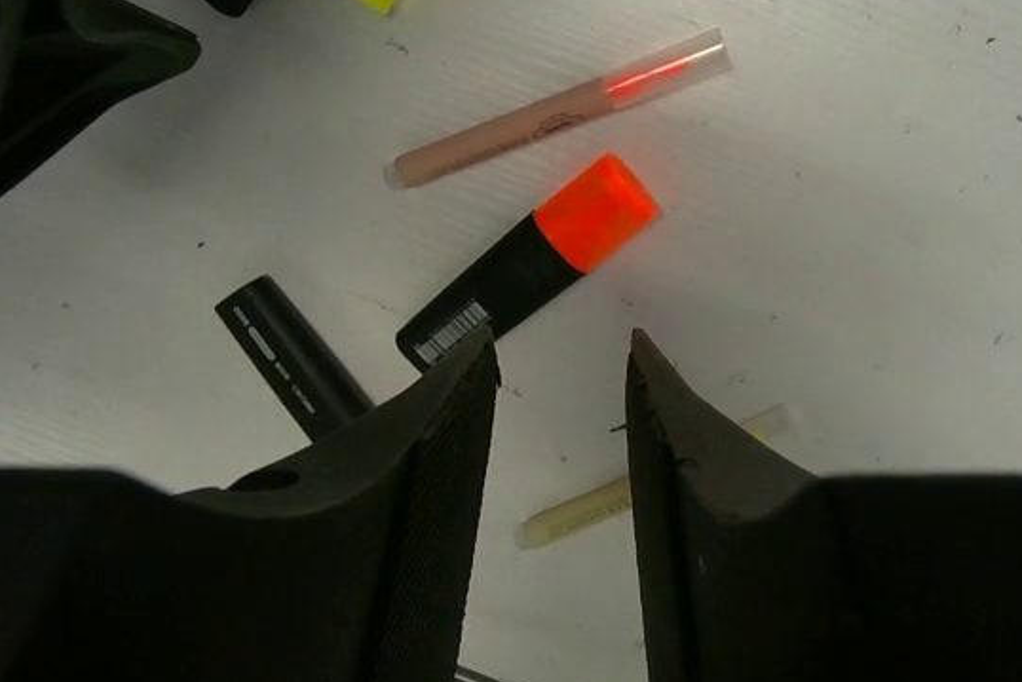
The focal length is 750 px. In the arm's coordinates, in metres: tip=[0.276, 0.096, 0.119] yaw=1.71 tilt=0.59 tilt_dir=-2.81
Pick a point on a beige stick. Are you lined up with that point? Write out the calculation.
Beige stick: at (610, 510)
Going straight down, the gripper lands at: (610, 225)
Error right in the image ≈ 0.000 m
Error up in the image ≈ -0.116 m
Image right, in the arm's axes = (cos(yaw), sin(yaw)) = (cos(1.71), sin(1.71)) = (-0.139, 0.990)
Image up, in the arm's axes = (-sin(yaw), cos(yaw)) = (-0.990, -0.139)
Move = error right * image right + error up * image up = 0.000 * (-0.139, 0.990) + (-0.116) * (-0.990, -0.139) = (0.115, 0.016) m
Target = tip + move = (0.276, 0.096) + (0.115, 0.016) = (0.391, 0.112) m
Length of the move = sqrt(0.115^2 + 0.016^2) = 0.116 m
Lined up (within 0.02 m)? 0.116 >= 0.02, so no
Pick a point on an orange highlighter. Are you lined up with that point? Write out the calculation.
Orange highlighter: at (536, 261)
Going straight down, the gripper lands at: (610, 225)
Error right in the image ≈ -0.024 m
Error up in the image ≈ -0.013 m
Image right, in the arm's axes = (cos(yaw), sin(yaw)) = (cos(1.71), sin(1.71)) = (-0.139, 0.990)
Image up, in the arm's axes = (-sin(yaw), cos(yaw)) = (-0.990, -0.139)
Move = error right * image right + error up * image up = -0.024 * (-0.139, 0.990) + (-0.013) * (-0.990, -0.139) = (0.016, -0.022) m
Target = tip + move = (0.276, 0.096) + (0.016, -0.022) = (0.292, 0.074) m
Length of the move = sqrt(0.016^2 + (-0.022)^2) = 0.027 m
Lined up (within 0.02 m)? 0.027 >= 0.02, so no
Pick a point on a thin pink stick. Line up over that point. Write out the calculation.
Thin pink stick: at (553, 113)
Going straight down, the gripper lands at: (610, 225)
Error right in the image ≈ -0.019 m
Error up in the image ≈ 0.035 m
Image right, in the arm's axes = (cos(yaw), sin(yaw)) = (cos(1.71), sin(1.71)) = (-0.139, 0.990)
Image up, in the arm's axes = (-sin(yaw), cos(yaw)) = (-0.990, -0.139)
Move = error right * image right + error up * image up = -0.019 * (-0.139, 0.990) + 0.035 * (-0.990, -0.139) = (-0.032, -0.024) m
Target = tip + move = (0.276, 0.096) + (-0.032, -0.024) = (0.244, 0.072) m
Length of the move = sqrt((-0.032)^2 + (-0.024)^2) = 0.040 m
Lined up before moving (within 0.02 m)? 0.040 >= 0.02, so no
